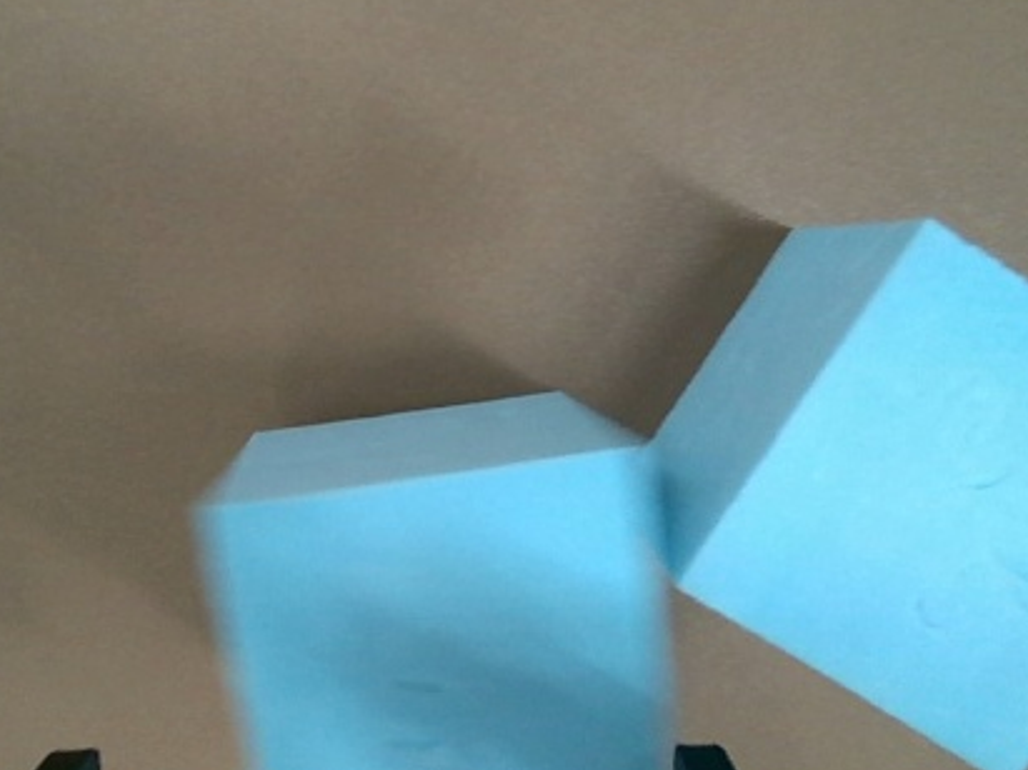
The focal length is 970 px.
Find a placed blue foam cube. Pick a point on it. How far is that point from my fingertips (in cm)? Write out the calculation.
Where the fingertips would meet: at (387, 763), depth ≈ 16.4 cm
Placed blue foam cube: at (436, 581), depth ≈ 13.8 cm
Ahead = object depth - fingertip depth = 13.8 - 16.4 = -2.6 cm
Right of the fingertips ≈ 0.9 cm
Down from the fingertips ≈ -3.6 cm
Distance = sqrt(ahead^2 + right^2 + down^2) = sqrt((-2.6)^2 + 0.9^2 + (-3.6)^2) = 4.5 cm
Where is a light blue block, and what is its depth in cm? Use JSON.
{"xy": [931, 481], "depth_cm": 13.4}
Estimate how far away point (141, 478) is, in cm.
19.9
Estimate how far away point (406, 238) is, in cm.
18.9
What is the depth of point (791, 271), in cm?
17.1
